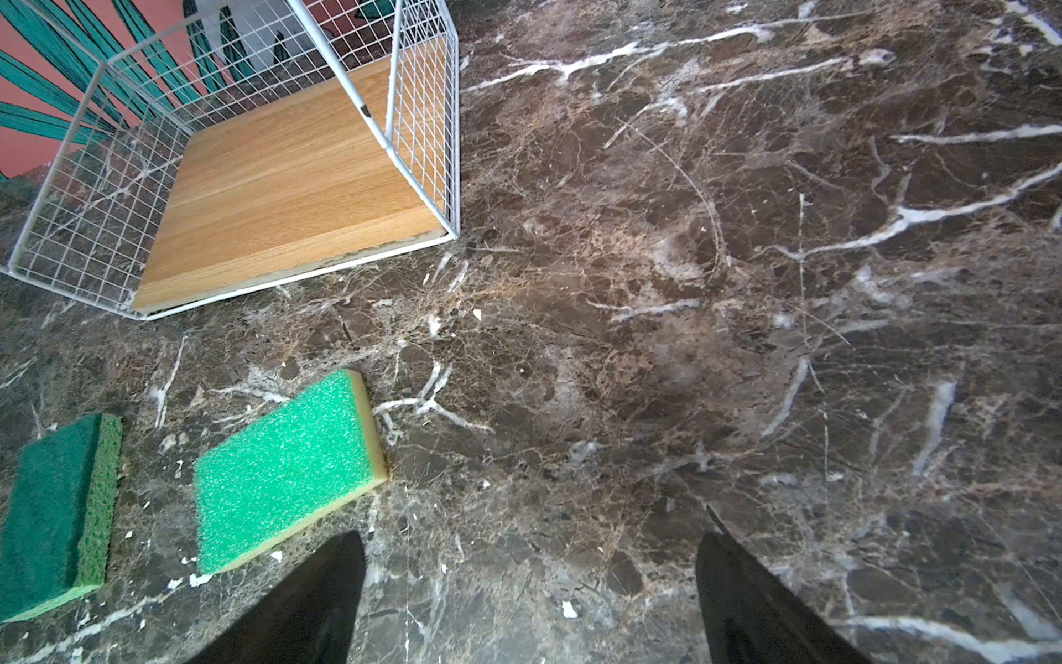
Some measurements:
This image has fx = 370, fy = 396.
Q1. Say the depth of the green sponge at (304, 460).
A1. approximately 22.0 centimetres

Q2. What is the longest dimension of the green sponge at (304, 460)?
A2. approximately 12.1 centimetres

